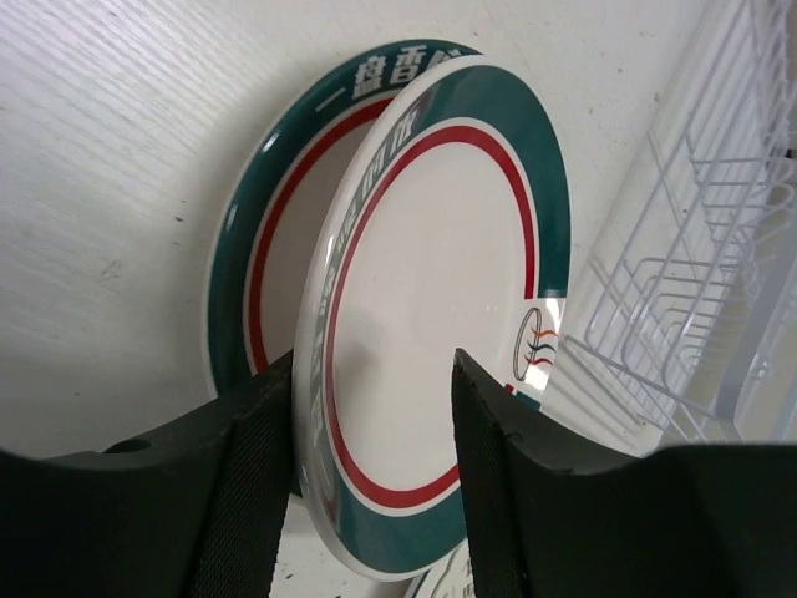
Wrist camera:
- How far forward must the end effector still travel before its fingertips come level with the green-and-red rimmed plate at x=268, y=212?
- 42 mm.
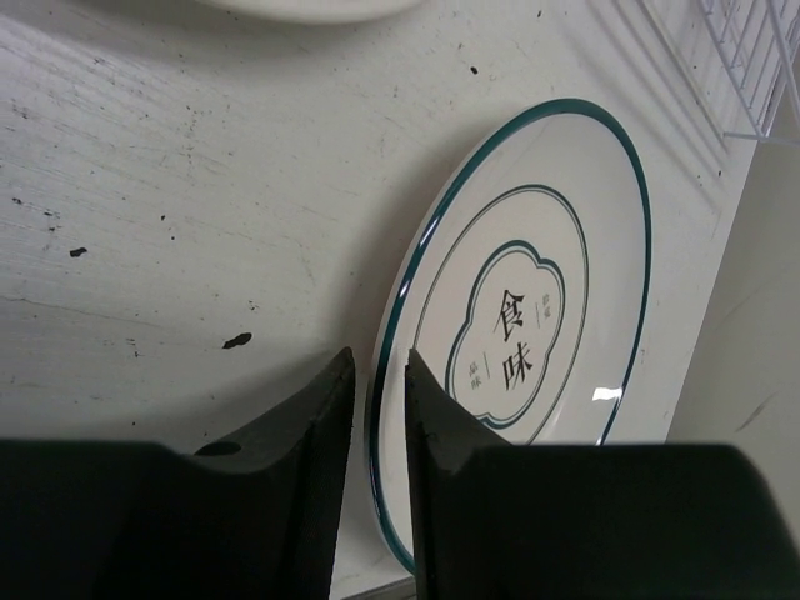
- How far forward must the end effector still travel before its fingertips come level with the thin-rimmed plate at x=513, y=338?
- 47 mm.
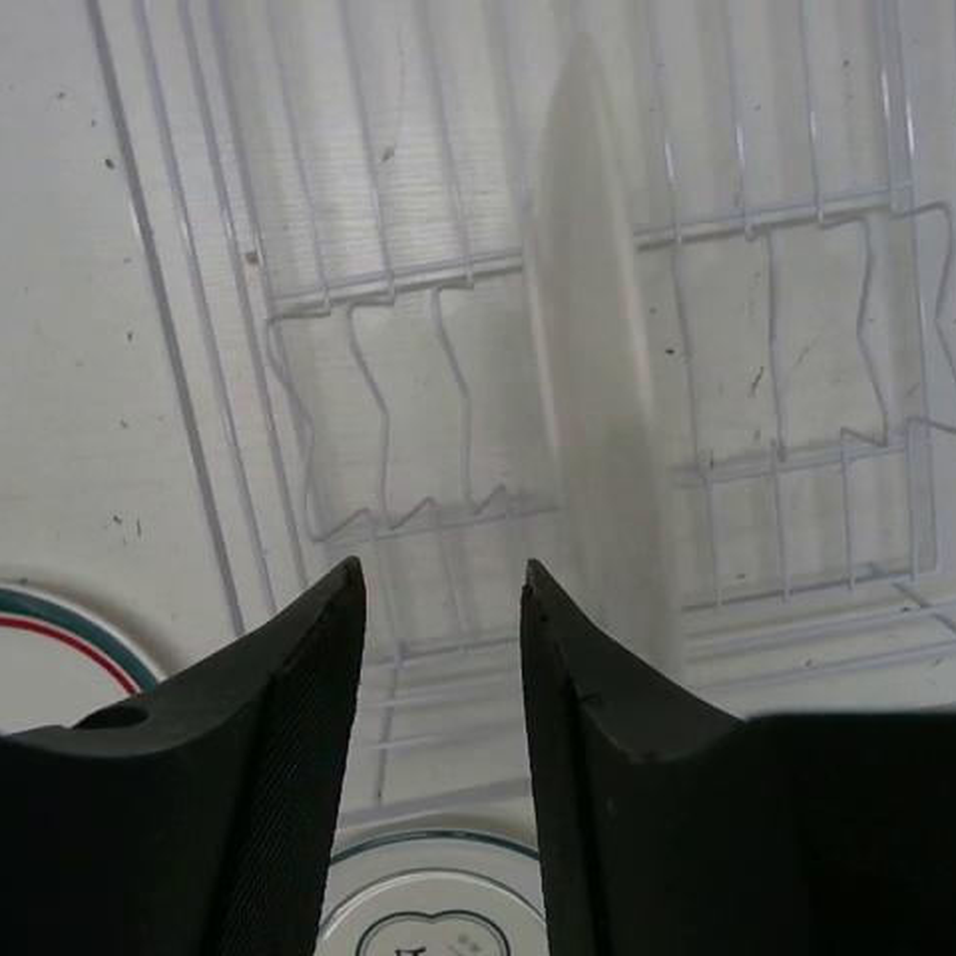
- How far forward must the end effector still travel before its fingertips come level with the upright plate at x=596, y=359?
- 189 mm.
